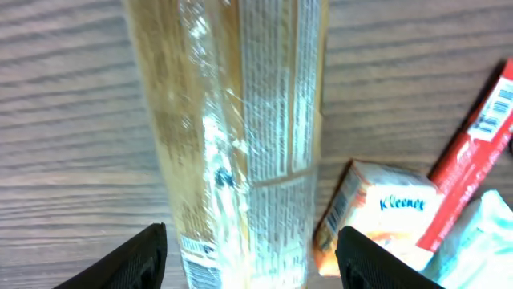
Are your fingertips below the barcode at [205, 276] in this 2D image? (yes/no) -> No.
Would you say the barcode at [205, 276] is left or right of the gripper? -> Left.
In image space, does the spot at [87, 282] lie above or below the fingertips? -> Below.
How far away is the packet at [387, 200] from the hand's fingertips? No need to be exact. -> 9 cm.
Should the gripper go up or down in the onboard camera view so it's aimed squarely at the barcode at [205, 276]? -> Down.
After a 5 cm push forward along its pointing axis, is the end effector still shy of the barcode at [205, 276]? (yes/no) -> No.
